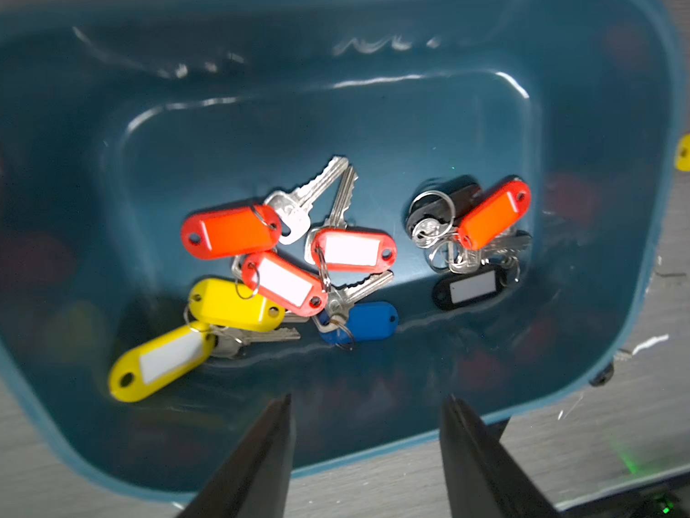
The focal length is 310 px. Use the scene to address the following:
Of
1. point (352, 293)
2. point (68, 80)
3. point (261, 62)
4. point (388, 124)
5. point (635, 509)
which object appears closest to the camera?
point (68, 80)

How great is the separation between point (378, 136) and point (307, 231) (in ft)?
0.189

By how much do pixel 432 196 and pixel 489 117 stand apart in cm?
4.8

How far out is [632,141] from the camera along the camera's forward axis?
0.379ft

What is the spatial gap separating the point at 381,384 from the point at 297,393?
4.3 cm

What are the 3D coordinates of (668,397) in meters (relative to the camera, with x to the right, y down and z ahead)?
(0.292, 0.117, 0.266)

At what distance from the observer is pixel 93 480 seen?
12.0 cm

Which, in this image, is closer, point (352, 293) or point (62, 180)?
point (62, 180)

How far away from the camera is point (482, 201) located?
0.168 meters

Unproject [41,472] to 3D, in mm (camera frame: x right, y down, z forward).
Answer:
(-180, 119, 194)

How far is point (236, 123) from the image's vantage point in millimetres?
138

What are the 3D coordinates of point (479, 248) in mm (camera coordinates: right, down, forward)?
(78, -6, 173)

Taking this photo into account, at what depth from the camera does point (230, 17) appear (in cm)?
8.9

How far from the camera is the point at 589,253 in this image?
0.146 metres

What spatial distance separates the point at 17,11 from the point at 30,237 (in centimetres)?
6.6

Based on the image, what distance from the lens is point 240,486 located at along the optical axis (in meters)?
0.064

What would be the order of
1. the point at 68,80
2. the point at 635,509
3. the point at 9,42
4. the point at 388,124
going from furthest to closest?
the point at 635,509 > the point at 388,124 > the point at 68,80 > the point at 9,42

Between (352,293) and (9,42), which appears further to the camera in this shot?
(352,293)

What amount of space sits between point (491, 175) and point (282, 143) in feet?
0.370

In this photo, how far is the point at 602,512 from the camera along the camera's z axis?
0.292 m

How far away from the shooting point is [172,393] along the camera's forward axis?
0.156 m

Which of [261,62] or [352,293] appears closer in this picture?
[261,62]
